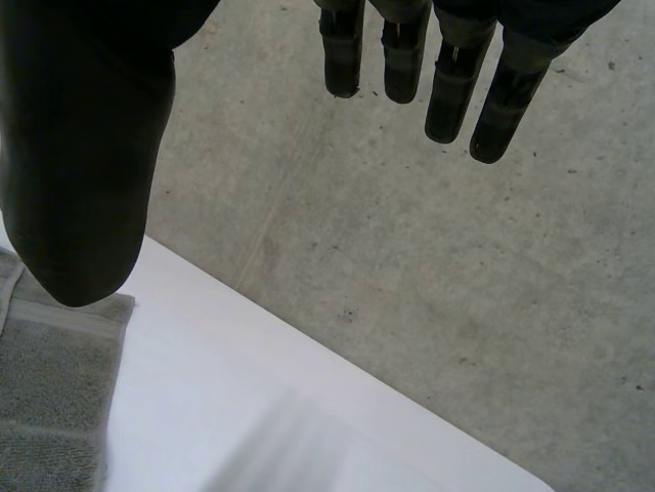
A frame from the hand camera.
The spot at pixel x=296, y=293 lies at roughly 73.2 cm from the camera.
Between the spot at pixel x=168, y=176 and the spot at pixel x=475, y=111, the more distant from the lens is the spot at pixel x=168, y=176.
The distance separating the spot at pixel x=168, y=176 and the spot at pixel x=296, y=293 is roughly 33.7 cm.
The distance between the lens and the spot at pixel x=482, y=101 is 61.2 cm.
When the spot at pixel x=247, y=278 and the spot at pixel x=611, y=52 are compared by distance to the camera, the closer is the spot at pixel x=611, y=52.
Looking through the camera, the spot at pixel x=144, y=270 is about 66.9 cm away.
